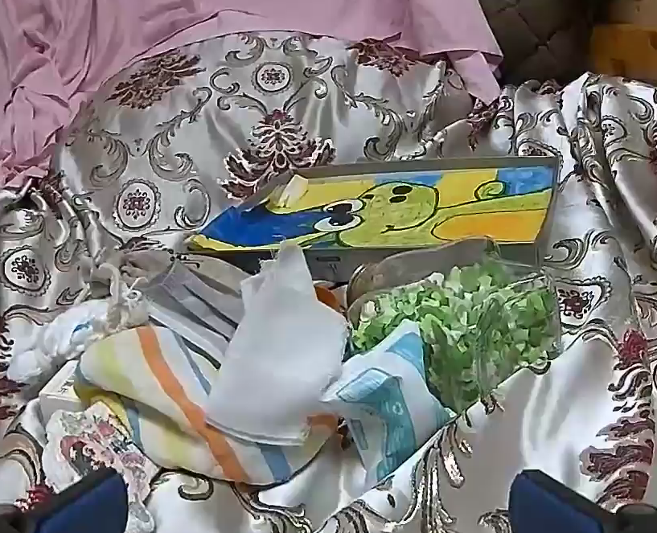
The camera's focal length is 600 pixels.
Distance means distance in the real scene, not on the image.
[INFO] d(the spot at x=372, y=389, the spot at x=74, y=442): 0.154 m
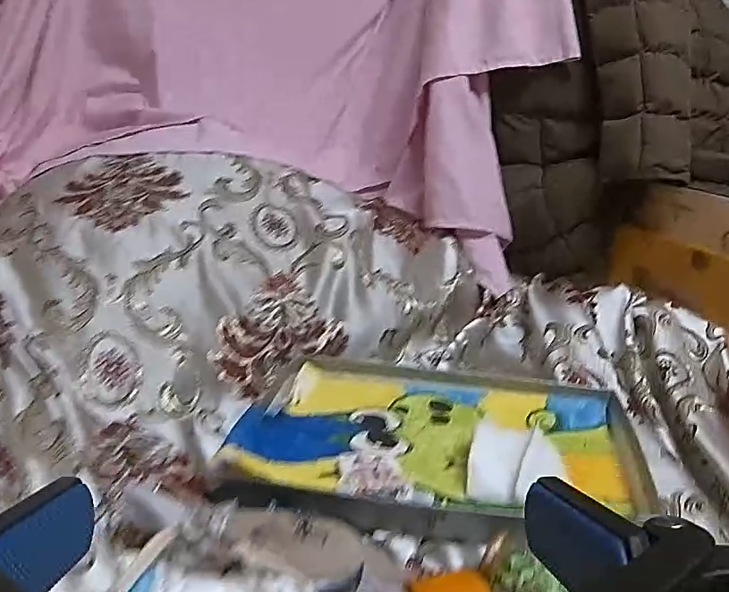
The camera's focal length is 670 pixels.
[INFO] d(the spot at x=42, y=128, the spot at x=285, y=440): 0.738 m
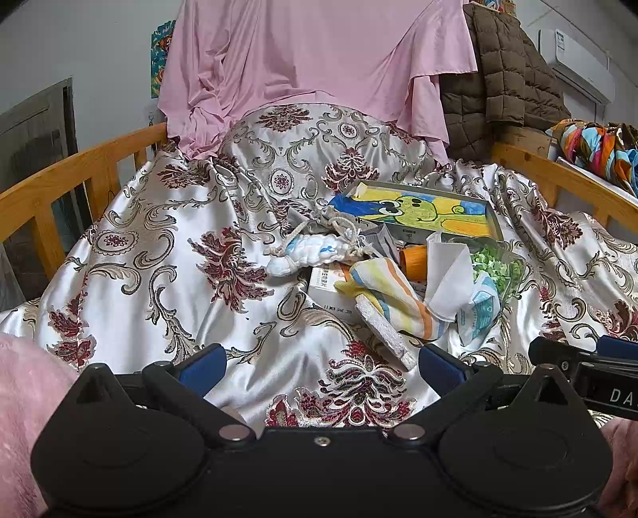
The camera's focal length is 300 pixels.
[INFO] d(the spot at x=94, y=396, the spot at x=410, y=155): 0.894 m
